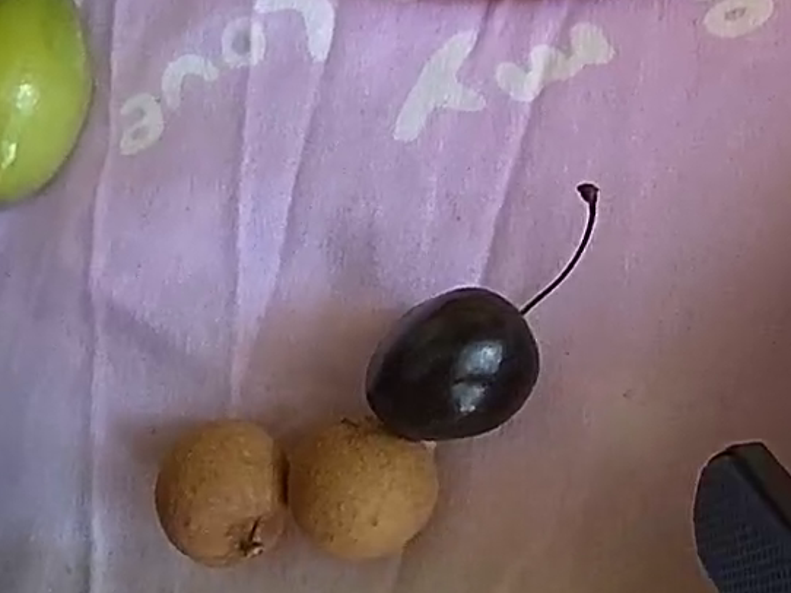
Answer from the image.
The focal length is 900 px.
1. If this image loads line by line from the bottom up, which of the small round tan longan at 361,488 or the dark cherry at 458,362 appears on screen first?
the small round tan longan
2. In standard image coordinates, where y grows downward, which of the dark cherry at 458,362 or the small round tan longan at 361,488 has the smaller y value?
the dark cherry
